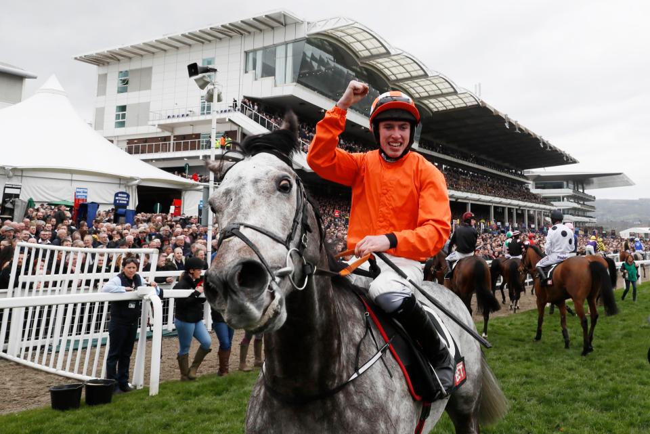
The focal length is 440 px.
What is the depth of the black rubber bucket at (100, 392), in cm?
491.4
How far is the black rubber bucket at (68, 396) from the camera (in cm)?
463.7
